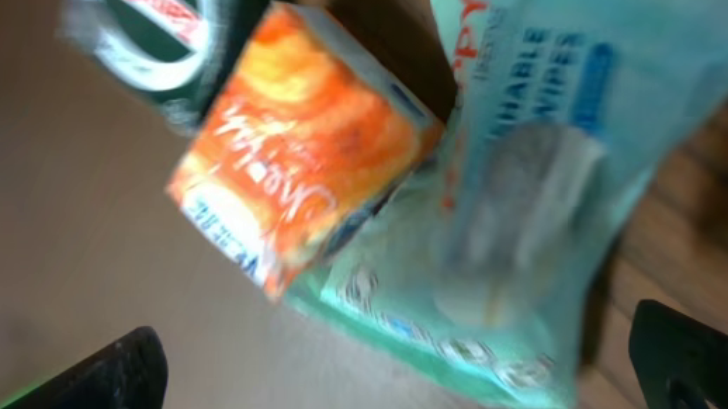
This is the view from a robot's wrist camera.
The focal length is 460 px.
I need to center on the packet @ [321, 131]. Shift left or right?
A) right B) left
B
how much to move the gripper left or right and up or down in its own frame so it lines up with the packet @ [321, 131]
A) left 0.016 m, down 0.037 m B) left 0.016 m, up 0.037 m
B
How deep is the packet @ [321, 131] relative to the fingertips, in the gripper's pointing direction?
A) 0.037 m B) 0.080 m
A
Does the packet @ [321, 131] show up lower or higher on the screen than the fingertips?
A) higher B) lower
A
